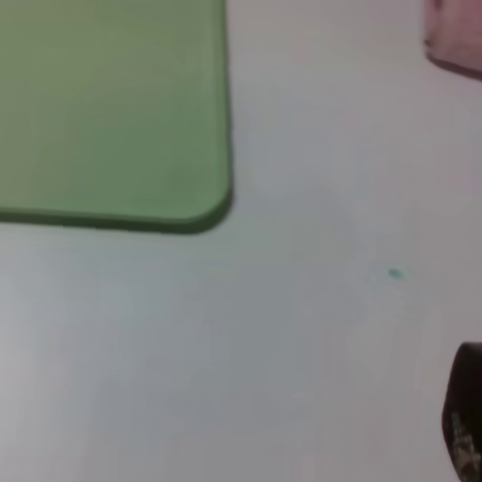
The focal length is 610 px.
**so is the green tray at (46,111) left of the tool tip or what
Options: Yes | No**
Yes

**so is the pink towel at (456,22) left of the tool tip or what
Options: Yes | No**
No

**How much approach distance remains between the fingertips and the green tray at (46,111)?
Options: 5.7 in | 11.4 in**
11.4 in

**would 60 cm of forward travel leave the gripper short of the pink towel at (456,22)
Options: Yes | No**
No

